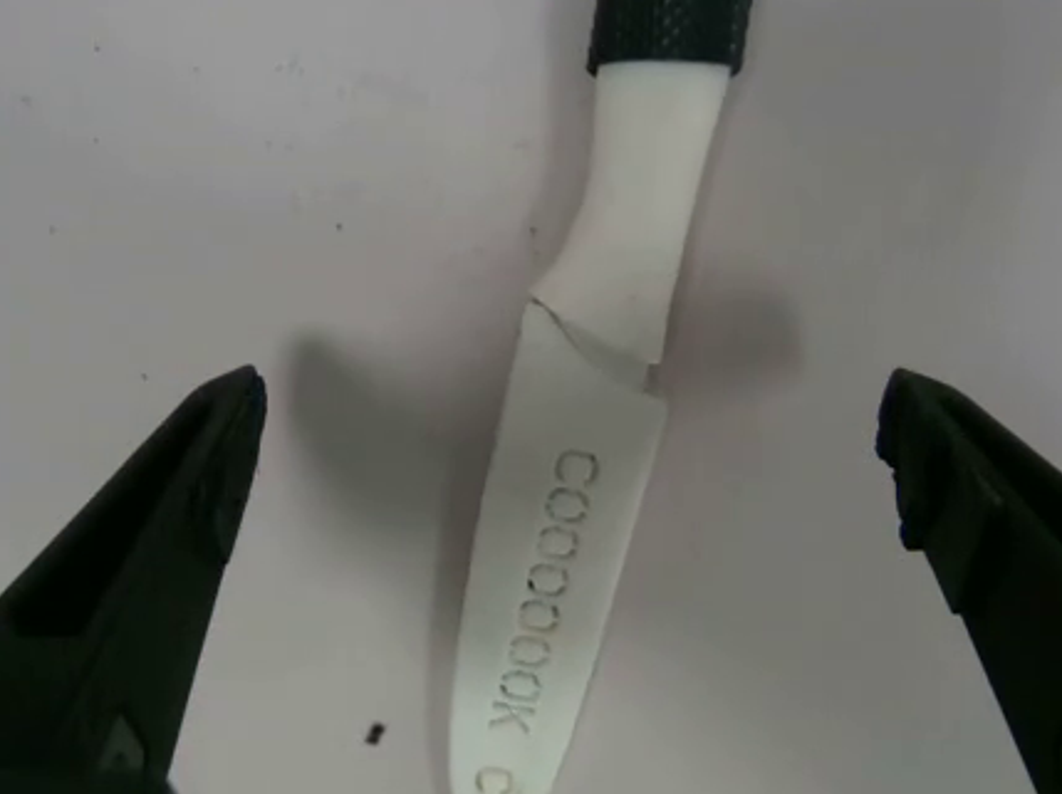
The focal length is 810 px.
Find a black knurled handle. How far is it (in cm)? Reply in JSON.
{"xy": [672, 18], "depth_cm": 11.7}
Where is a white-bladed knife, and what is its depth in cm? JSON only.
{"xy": [575, 463], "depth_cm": 14.6}
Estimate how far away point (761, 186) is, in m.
0.136
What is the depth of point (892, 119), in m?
0.133
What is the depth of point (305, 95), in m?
0.131
